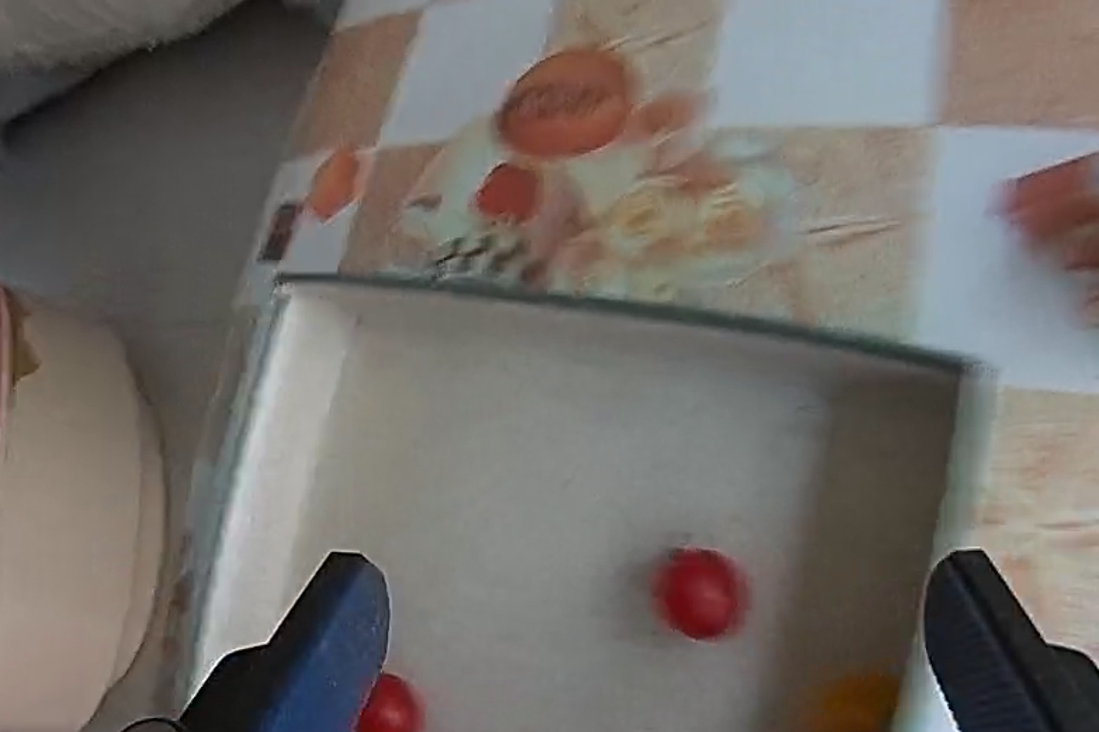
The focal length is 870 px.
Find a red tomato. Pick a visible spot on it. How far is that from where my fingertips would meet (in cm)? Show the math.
Where the fingertips would meet: pixel (660, 581), depth ≈ 12.9 cm
Red tomato: pixel (701, 590), depth ≈ 18.3 cm
Ahead = object depth - fingertip depth = 18.3 - 12.9 = 5.4 cm
Right of the fingertips ≈ 0.9 cm
Down from the fingertips ≈ 1.7 cm
Total distance = √(ahead² + right² + down²) = √(5.4² + 0.9² + 1.7²) = 5.7 cm
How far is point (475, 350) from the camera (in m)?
0.24
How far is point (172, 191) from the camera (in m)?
1.47
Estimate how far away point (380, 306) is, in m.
0.24
